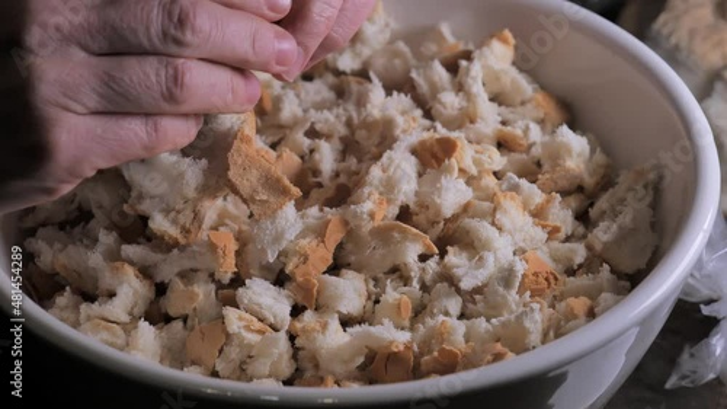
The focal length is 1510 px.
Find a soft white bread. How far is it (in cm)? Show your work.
Pixel: (266, 303)
Endpoints: (240, 287), (290, 319)
Size in pixels = √((290 − 240)² + (319 − 287)²) = 59 px
True size ≈ 2.4 cm
Distance from the camera = focal length × true size / size in pixels = 1510 × 2.4 / 59 = 61.4 cm
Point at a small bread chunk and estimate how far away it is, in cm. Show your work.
Pixel: (258, 175)
Endpoints: (237, 134), (275, 211)
Size in pixels = √((275 − 237)² + (211 − 134)²) = 86 px
True size ≈ 3.6 cm
Distance from the camera = focal length × true size / size in pixels = 1510 × 3.6 / 86 = 63.2 cm
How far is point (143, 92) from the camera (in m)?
0.575
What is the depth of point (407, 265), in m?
0.620
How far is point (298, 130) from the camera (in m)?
0.688
